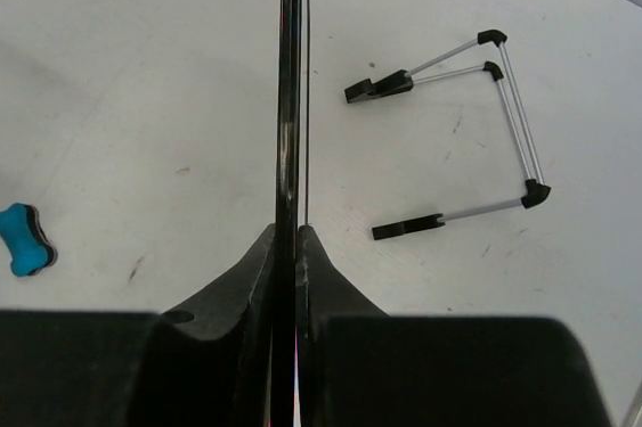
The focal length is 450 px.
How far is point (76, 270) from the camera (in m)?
0.46
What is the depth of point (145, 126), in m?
0.48
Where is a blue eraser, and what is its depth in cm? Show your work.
Position in the image: (16, 224)
Edge pixels: (9, 207), (38, 270)
Size in pixels = sqrt((38 - 9)^2 + (270 - 207)^2) = 69 px
Real size: about 7.3 cm
Depth = focal length * real size / size in pixels = 450 * 7.3 / 69 = 47.6 cm
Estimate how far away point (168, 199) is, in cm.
46.8
